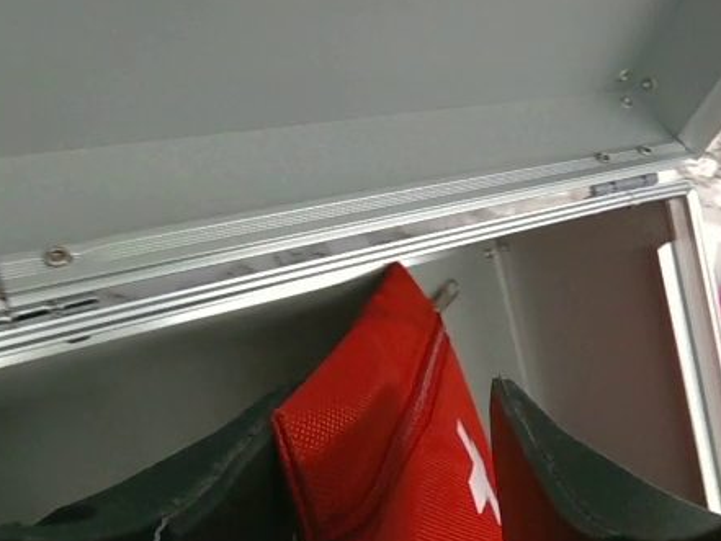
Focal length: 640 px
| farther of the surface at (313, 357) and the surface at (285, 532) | surface at (313, 357) |
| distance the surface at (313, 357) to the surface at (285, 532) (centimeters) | 16 |
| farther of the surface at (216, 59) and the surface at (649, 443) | surface at (649, 443) |
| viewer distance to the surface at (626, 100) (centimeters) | 23 |
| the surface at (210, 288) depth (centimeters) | 15 |
